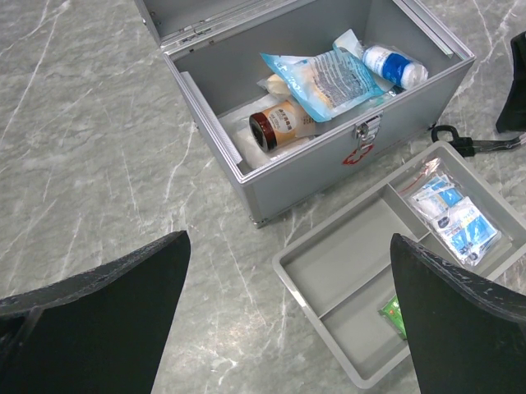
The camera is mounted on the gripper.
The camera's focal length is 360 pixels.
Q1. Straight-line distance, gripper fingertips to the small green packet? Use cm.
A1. Around 22.9 cm.

